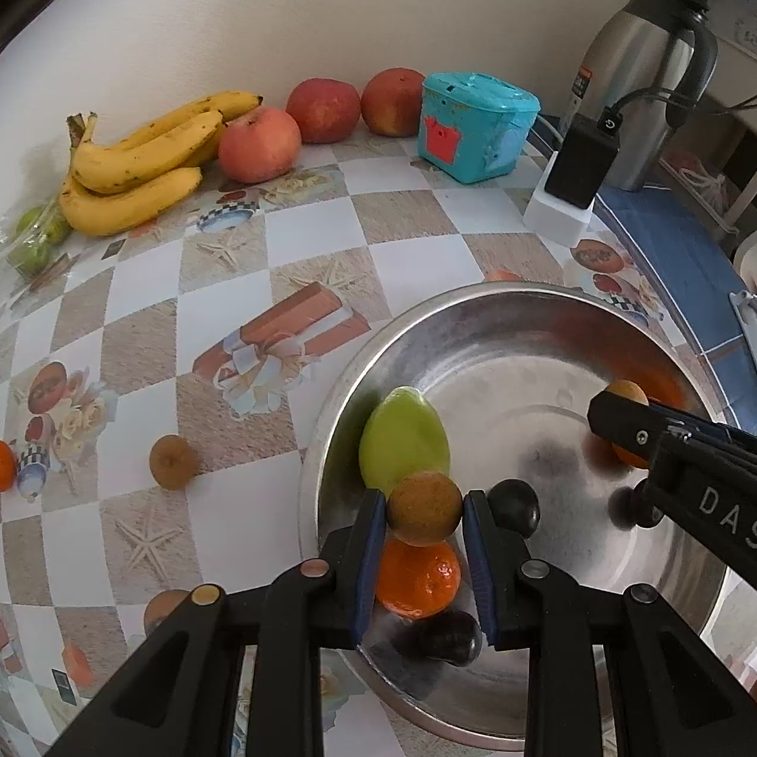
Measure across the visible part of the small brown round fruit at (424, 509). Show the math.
Real span ≈ 2.6 cm
Edge pixels: (424, 471), (424, 546)
Apparent span = 546 − 471 = 75 px
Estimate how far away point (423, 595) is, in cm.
12.8
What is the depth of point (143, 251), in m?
0.210
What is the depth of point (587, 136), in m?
0.178
